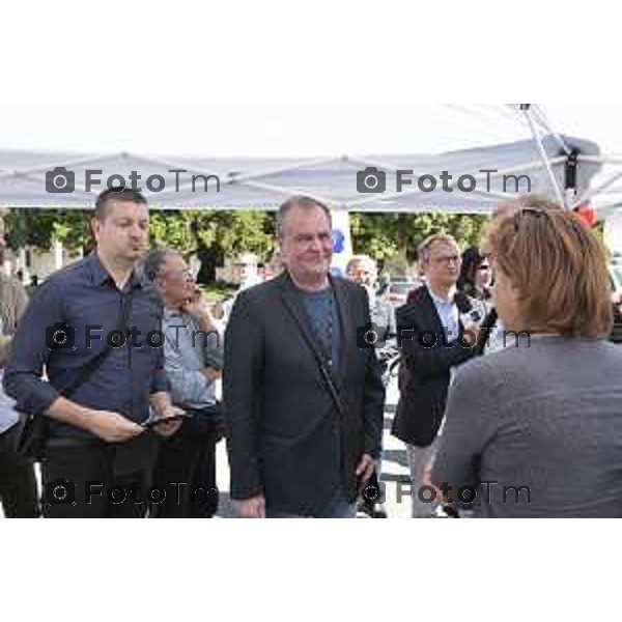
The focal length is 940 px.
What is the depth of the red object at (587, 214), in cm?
536.7
